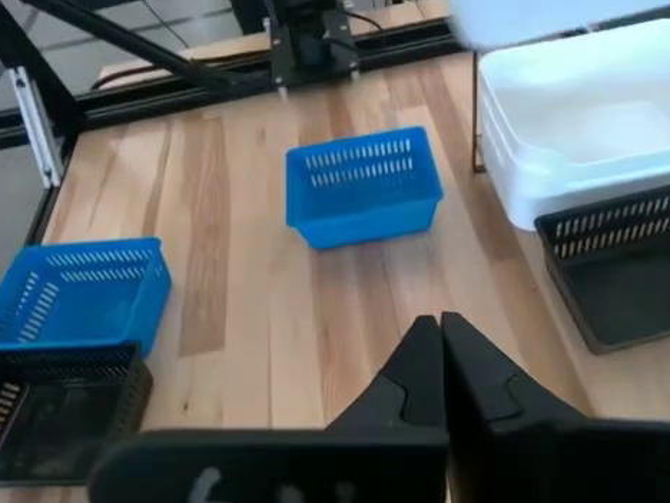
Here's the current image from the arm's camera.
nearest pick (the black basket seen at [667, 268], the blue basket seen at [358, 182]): the black basket
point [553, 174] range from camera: 34 cm
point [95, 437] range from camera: 42 cm
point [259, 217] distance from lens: 55 cm
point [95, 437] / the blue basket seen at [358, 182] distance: 36 cm
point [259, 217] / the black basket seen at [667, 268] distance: 41 cm
